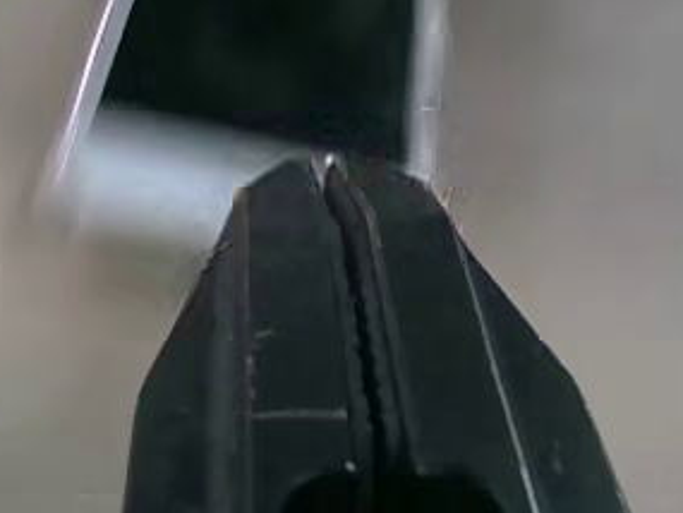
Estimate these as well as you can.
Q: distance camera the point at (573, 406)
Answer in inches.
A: around 2.6 in
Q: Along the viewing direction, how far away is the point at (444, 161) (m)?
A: around 0.151 m
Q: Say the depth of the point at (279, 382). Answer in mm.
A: around 63 mm
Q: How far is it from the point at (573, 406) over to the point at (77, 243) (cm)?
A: around 8.1 cm
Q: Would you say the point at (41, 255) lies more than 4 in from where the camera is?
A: yes
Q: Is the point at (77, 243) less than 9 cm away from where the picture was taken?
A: no
